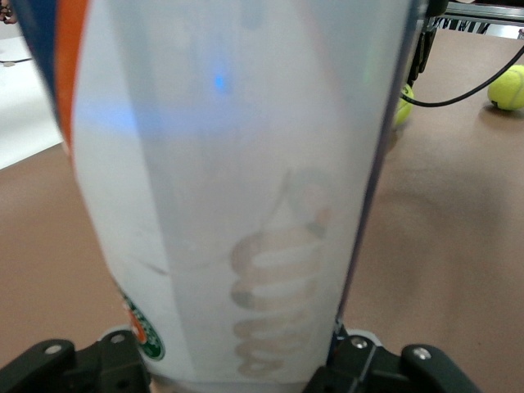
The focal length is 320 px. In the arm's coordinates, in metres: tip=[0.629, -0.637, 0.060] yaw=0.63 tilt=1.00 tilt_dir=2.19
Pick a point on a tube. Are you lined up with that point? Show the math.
Tube: at (237, 188)
Where the gripper would land if lowered straight down: (247, 371)
Offset right in the picture ≈ 0.004 m
Offset up in the picture ≈ -0.042 m, after correcting for the viewing angle (in raw pixels, the point is above the landing spot)
Picture right, in the arm's axes = (cos(yaw), sin(yaw)) = (cos(0.63), sin(0.63)) = (0.808, 0.589)
Picture up, in the arm's axes = (-sin(yaw), cos(yaw)) = (-0.589, 0.808)
Move = offset right × picture right + offset up × picture up = 0.004 × (0.808, 0.589) + (-0.042) × (-0.589, 0.808) = (0.028, -0.032) m
Goal = tip + move = (0.629, -0.637) + (0.028, -0.032) = (0.657, -0.669) m
Distance to move = √(0.028² + (-0.032)²) = 0.043 m
Lined up (within 0.02 m)? 0.043 ≥ 0.02, so no
